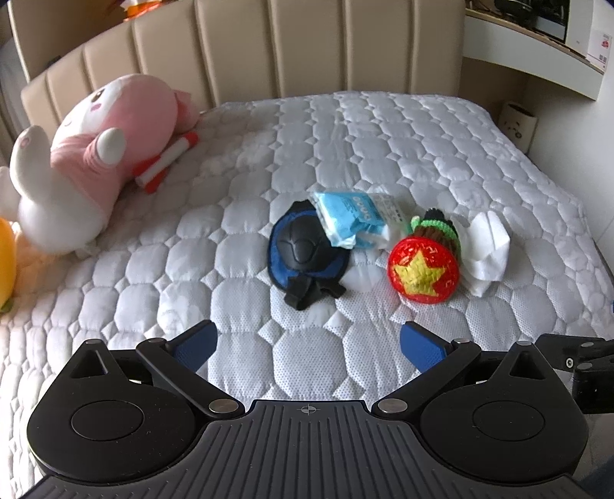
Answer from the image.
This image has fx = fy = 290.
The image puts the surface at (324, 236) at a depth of 33 cm.
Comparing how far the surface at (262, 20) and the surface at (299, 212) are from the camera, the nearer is the surface at (299, 212).
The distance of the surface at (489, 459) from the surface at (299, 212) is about 35 cm.
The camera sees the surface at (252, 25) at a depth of 55 cm.
